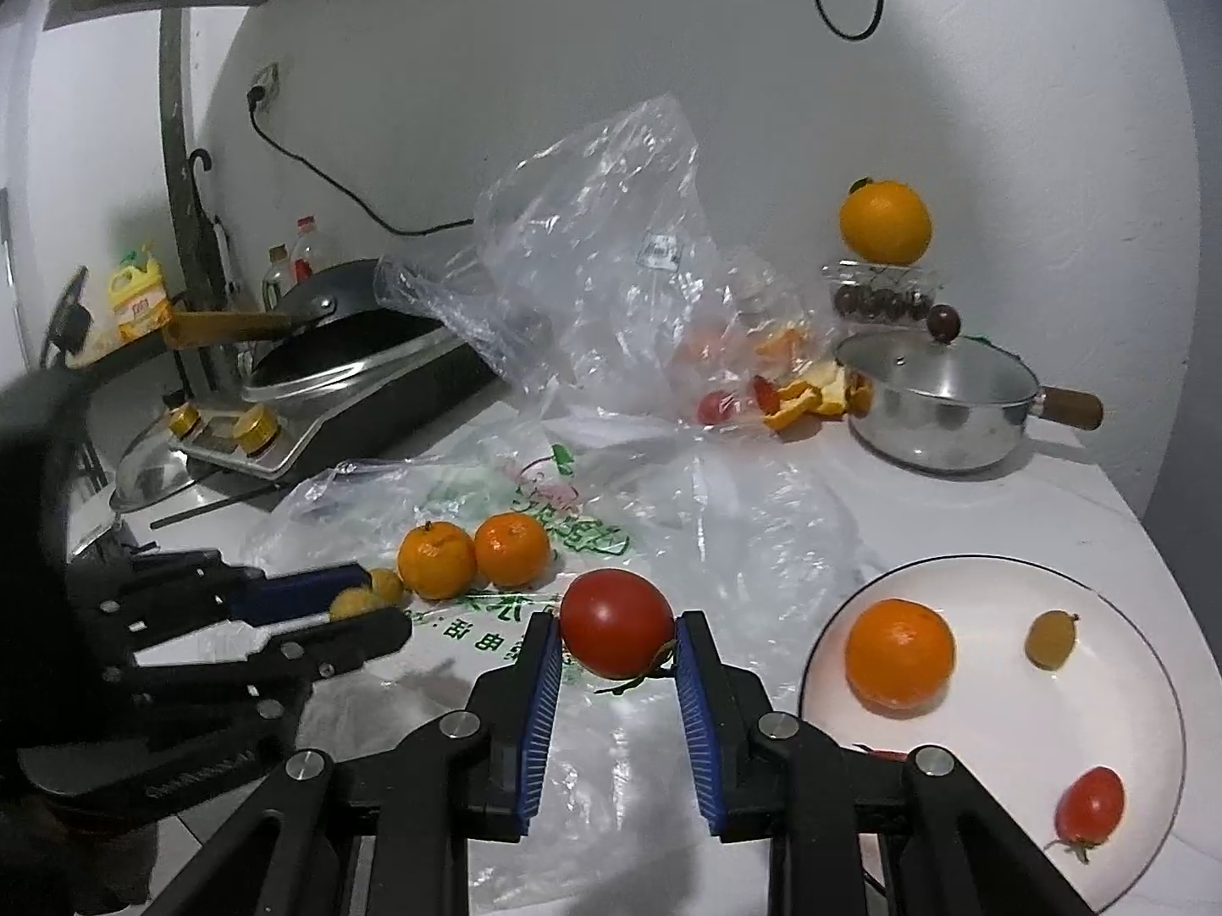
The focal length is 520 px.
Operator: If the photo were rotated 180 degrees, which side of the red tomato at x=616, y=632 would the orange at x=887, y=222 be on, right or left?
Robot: Left
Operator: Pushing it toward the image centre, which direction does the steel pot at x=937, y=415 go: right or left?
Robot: Left
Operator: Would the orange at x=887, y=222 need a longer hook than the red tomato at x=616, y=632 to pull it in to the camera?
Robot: Yes
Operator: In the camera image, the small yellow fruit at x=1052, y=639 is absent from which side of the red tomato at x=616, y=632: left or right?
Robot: Left
